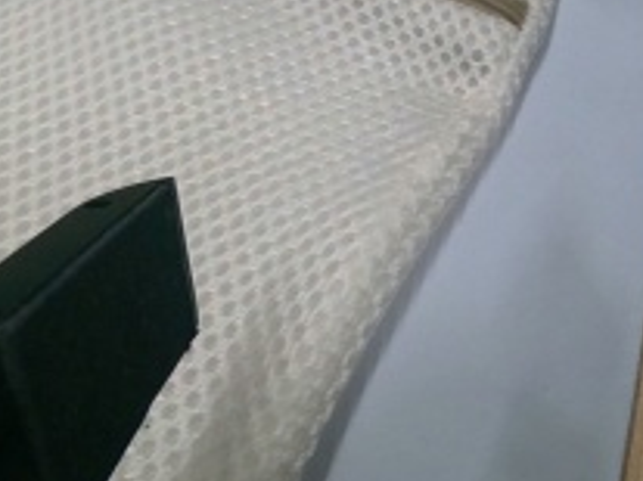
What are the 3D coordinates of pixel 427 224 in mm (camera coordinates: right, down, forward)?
(21, -3, 132)

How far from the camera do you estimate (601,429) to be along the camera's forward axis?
119 millimetres

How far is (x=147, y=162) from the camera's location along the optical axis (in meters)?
0.146

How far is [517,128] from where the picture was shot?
148 mm

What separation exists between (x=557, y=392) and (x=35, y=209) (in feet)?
0.351

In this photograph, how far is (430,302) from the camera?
0.428 ft

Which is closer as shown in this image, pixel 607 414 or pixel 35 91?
pixel 607 414

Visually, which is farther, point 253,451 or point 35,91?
point 35,91

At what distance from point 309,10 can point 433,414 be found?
0.314ft

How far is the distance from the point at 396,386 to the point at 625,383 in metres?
0.045

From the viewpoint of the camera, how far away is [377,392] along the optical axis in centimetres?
12.4

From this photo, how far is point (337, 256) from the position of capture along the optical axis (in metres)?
0.130

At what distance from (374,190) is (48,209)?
6.4 centimetres

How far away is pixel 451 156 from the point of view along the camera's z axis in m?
0.138

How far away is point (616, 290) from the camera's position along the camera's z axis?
13.1 cm

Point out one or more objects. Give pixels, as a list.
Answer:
- mesh (94, 44)

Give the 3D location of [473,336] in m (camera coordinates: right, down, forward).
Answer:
(0.030, 0.019, 0.128)
